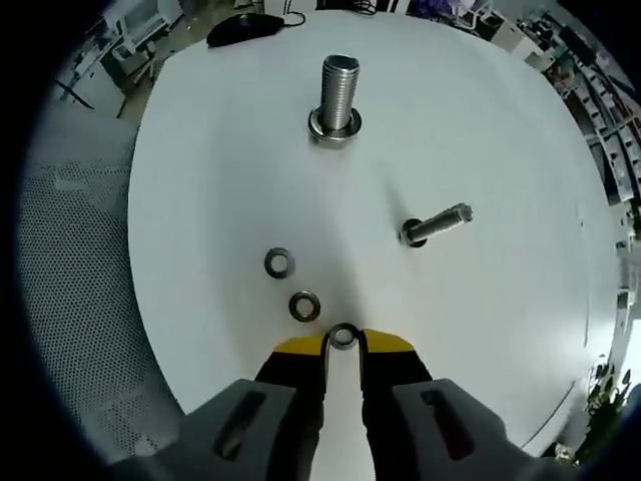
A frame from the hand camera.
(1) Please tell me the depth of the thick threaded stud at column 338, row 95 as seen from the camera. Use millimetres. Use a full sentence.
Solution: The distance from the camera to the thick threaded stud at column 338, row 95 is 97 millimetres.
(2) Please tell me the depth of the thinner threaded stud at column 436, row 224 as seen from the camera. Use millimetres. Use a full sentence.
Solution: The distance from the camera to the thinner threaded stud at column 436, row 224 is 96 millimetres.
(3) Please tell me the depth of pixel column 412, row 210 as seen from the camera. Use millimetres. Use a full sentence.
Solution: The distance from the camera to pixel column 412, row 210 is 140 millimetres.
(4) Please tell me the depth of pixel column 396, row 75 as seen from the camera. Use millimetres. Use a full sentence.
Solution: The distance from the camera to pixel column 396, row 75 is 165 millimetres.
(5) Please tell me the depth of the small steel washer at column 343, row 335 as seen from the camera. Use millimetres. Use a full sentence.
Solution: The distance from the camera to the small steel washer at column 343, row 335 is 123 millimetres.
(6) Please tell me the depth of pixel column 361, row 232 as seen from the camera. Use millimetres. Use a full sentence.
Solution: The distance from the camera to pixel column 361, row 232 is 135 millimetres.
